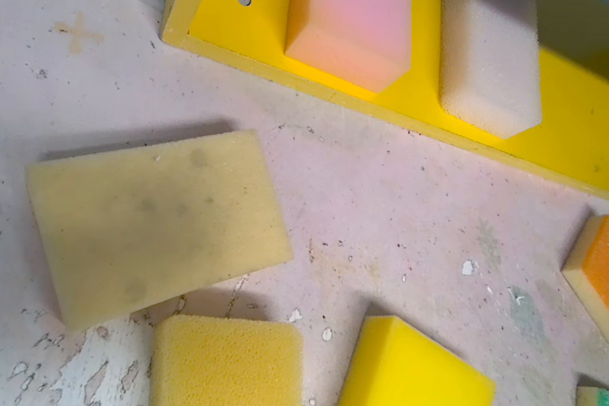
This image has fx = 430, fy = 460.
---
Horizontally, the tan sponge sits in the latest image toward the left.
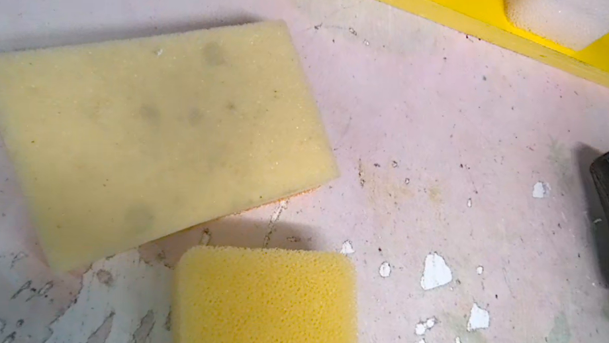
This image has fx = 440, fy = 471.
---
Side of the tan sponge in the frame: left.
